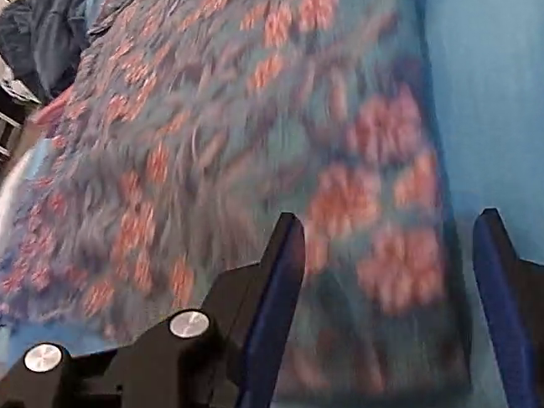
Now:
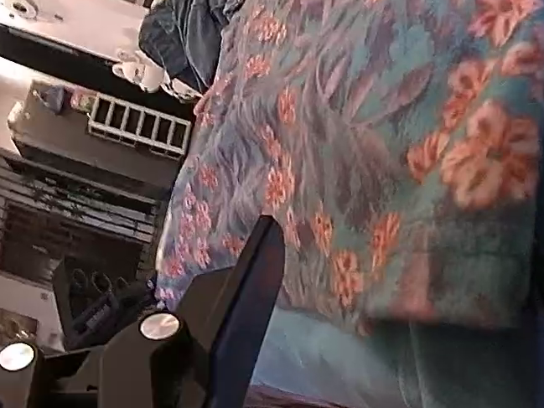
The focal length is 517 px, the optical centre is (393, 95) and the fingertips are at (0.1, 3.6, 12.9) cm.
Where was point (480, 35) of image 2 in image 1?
[353, 145]
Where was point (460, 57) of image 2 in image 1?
[332, 160]
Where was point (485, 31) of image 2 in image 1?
[358, 143]
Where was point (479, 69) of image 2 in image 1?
[348, 175]
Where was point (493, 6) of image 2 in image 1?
[369, 122]
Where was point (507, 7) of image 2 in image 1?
[382, 128]
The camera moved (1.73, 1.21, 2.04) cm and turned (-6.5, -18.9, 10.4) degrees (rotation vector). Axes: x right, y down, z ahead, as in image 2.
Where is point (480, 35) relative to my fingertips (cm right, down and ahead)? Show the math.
In image 1: (353, 145)
Lens distortion: small
With the camera's turn undone = (353, 145) rotated by (6.5, 18.9, -10.4) degrees = (530, 77)
Disparity in x = 530 − 480 = 50 px
Pixels from centre = 530 − 393 = 137 px
Depth = (focal length × move right − pixels from centre × move ahead) ÷ disparity = (517 × 1.73 − 137 × 2.04) ÷ 50 = (894.41 − 279.48) ÷ 50 = 614.93 ÷ 50 = 12.3 cm
Right of the camera = (x − centre x) × depth ÷ focal length = (480 − 393) × 12.3 ÷ 517 = 2.1 cm
Down from the camera = (y − centre y) × depth ÷ focal length = (35 − 95) × 12.3 ÷ 517 = -1.4 cm
From the fingertips = (right, down, depth) − fingertips = (2.1, -1.4, 12.3) − (0.1, 3.6, 12.9) = (2.0, -5.0, -0.6) cm
Between the fingers? no
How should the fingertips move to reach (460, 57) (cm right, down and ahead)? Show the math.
In image 1: (332, 160)
Lens distortion: small
With the camera's turn undone = (332, 160) rotated by (6.5, 18.9, -10.4) degrees = (511, 96)
Disparity in x = 511 − 460 = 51 px
Pixels from centre = 511 − 393 = 118 px
Depth = (focal length × move right − pixels from centre × move ahead) ÷ disparity = (517 × 1.73 − 118 × 2.04) ÷ 51 = (894.41 − 240.72) ÷ 51 = 653.69 ÷ 51 = 12.8 cm
Right of the camera = (x − centre x) × depth ÷ focal length = (460 − 393) × 12.8 ÷ 517 = 1.7 cm
Down from the camera = (y − centre y) × depth ÷ focal length = (57 − 95) × 12.8 ÷ 517 = -0.9 cm
From the fingertips = (right, down, depth) − fingertips = (1.7, -0.9, 12.8) − (0.1, 3.6, 12.9) = (1.6, -4.5, -0.1) cm
Between the fingers? no
